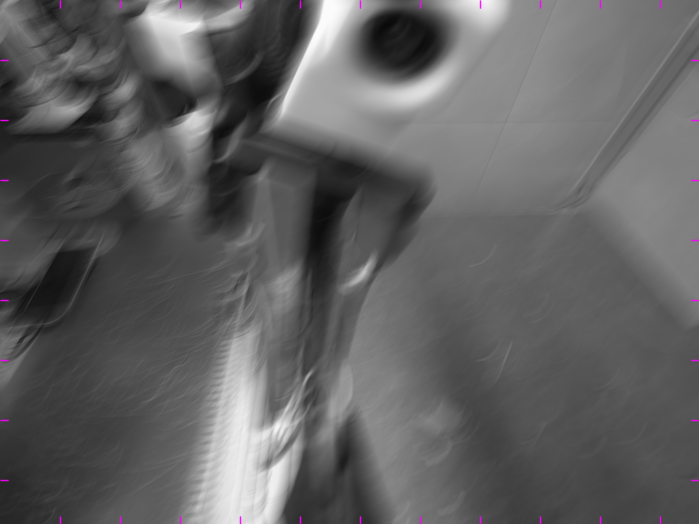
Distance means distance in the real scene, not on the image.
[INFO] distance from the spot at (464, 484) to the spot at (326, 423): 0.42 metres
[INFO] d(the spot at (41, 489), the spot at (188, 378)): 0.20 metres
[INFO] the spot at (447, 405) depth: 0.45 metres
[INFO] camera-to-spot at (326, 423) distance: 0.08 metres
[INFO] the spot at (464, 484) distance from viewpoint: 0.40 metres
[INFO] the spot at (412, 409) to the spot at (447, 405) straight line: 0.05 metres
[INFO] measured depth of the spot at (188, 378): 0.45 metres
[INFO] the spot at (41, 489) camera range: 0.35 metres
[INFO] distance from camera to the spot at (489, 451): 0.42 metres
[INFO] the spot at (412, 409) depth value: 0.45 metres
